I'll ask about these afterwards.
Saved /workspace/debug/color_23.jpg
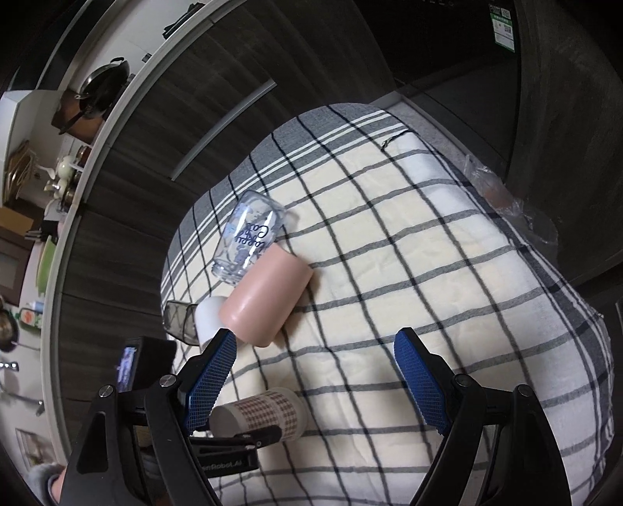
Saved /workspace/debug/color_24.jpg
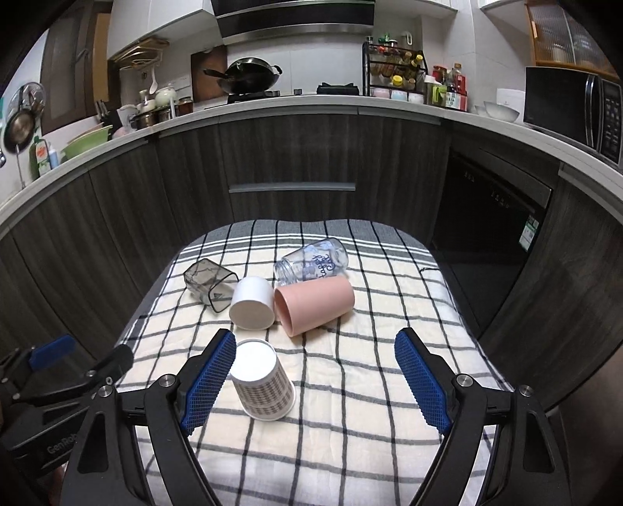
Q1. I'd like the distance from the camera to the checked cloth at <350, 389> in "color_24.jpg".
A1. 11.0 inches

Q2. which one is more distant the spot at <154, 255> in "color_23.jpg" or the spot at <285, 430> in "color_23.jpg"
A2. the spot at <154, 255> in "color_23.jpg"

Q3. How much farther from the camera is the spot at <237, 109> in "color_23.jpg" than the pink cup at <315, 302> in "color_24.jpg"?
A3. 15.2 inches

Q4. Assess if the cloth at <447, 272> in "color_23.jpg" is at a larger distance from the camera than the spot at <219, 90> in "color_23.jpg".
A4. no

